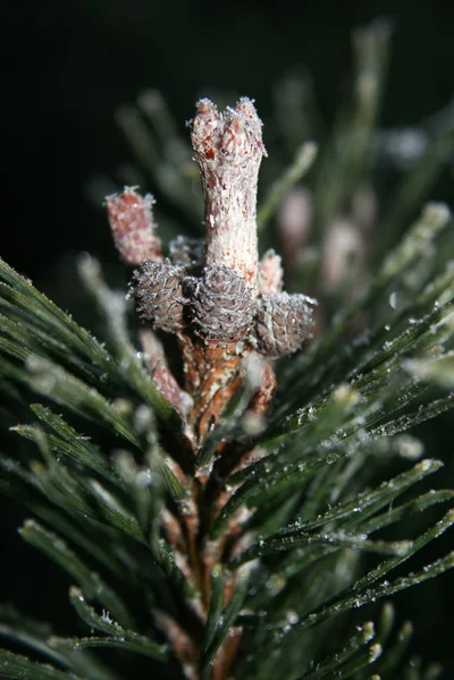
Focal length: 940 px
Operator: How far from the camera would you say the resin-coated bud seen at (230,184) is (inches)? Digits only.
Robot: 4.3
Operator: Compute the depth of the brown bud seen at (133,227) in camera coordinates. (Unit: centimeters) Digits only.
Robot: 12.4
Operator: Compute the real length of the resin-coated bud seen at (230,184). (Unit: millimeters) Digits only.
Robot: 21
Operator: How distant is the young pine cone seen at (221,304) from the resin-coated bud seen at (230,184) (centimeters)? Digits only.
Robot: 1.4
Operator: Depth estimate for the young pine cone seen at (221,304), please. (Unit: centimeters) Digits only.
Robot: 11.0
